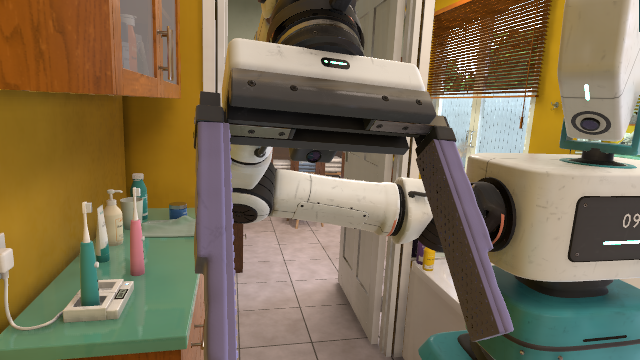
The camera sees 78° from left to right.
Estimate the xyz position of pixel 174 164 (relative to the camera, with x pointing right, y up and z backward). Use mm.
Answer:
(-628, 67, -1722)

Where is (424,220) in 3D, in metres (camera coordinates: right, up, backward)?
(0.147, -0.057, -0.562)

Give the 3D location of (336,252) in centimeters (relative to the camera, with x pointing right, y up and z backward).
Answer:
(15.1, -66.2, -364.2)

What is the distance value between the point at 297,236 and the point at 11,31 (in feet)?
11.512

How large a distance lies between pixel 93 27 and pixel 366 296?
79.76 inches

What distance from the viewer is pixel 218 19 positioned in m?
1.650

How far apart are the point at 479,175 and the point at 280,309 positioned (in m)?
2.169

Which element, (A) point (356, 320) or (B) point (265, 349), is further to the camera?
(A) point (356, 320)

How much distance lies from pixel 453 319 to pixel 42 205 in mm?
1503

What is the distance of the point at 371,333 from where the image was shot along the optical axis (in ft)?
7.320

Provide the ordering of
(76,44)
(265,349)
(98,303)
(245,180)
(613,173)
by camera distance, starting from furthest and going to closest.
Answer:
(265,349) → (98,303) → (76,44) → (613,173) → (245,180)

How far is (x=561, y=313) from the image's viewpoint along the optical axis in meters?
0.597

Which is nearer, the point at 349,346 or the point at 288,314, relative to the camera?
the point at 349,346

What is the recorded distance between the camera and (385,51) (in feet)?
6.901

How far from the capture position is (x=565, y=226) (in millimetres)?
552

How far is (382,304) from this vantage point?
2.192 metres

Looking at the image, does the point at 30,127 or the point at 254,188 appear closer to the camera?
the point at 254,188

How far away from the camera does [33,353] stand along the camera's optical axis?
71.8 cm

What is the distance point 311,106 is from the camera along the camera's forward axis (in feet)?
0.751

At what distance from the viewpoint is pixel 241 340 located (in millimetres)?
2229

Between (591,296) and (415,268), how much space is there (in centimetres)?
137.0

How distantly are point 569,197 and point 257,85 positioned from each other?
1.647 ft

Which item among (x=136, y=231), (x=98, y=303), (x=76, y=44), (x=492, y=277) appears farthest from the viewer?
(x=136, y=231)
